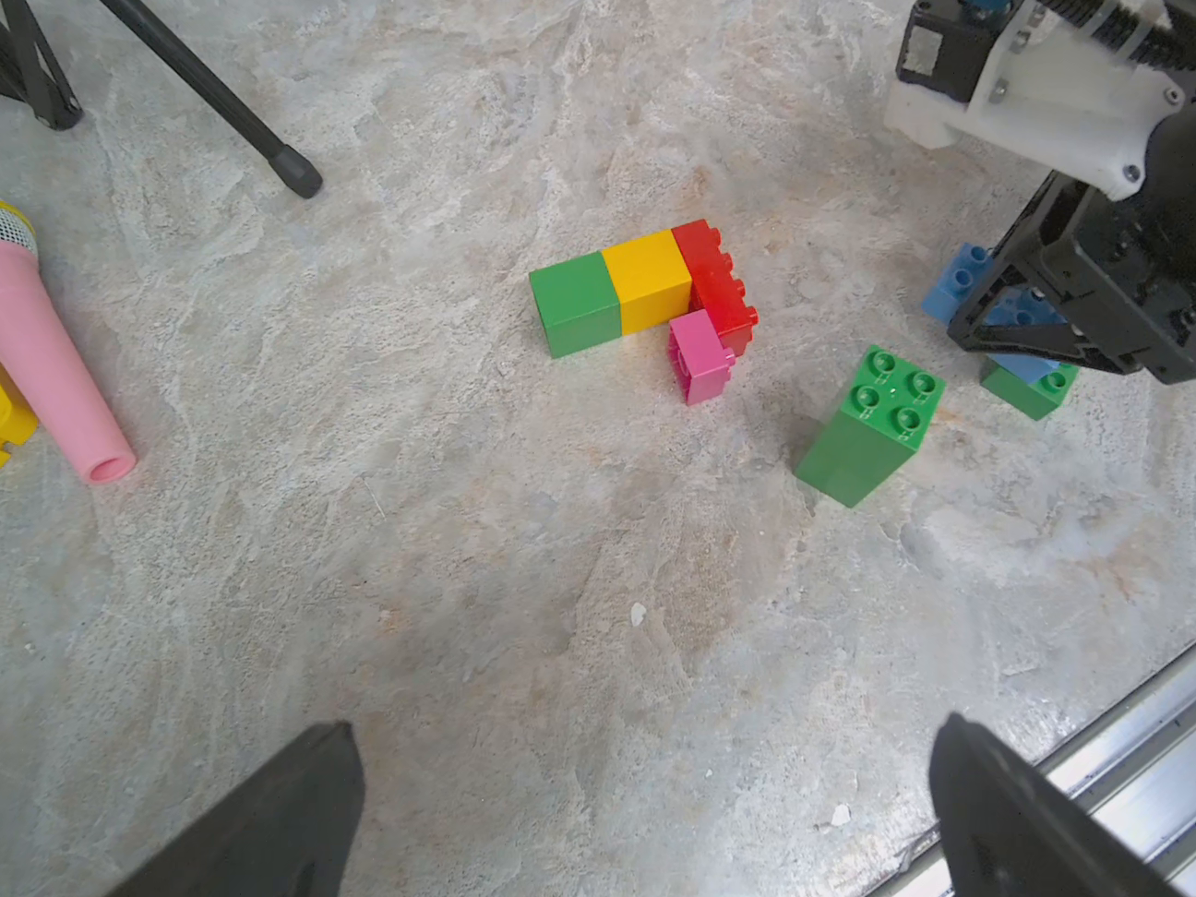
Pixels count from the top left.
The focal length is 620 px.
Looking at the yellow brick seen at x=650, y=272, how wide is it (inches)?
Maybe 1.4 inches.
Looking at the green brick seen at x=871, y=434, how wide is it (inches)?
Maybe 1.2 inches.
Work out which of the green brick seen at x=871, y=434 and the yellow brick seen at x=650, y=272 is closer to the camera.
The green brick is the nearer one.
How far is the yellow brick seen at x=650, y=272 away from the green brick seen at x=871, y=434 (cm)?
It's about 13.1 centimetres.
